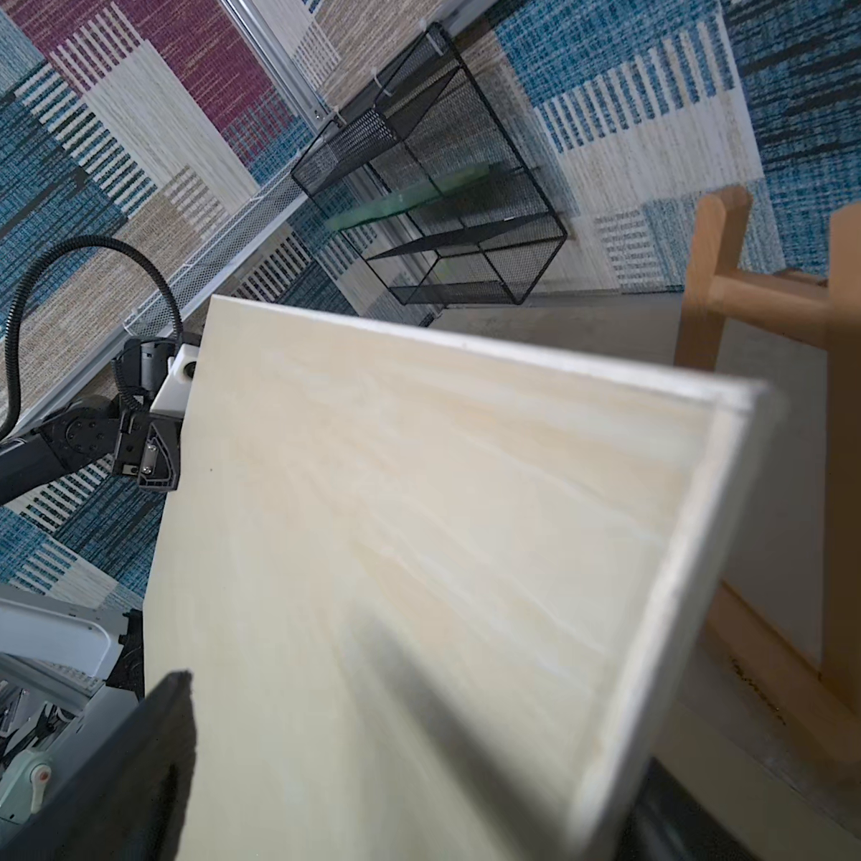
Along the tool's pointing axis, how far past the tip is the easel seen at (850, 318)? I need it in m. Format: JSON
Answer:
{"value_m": 0.125}
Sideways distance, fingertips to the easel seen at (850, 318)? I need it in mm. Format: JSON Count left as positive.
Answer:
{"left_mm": -187}
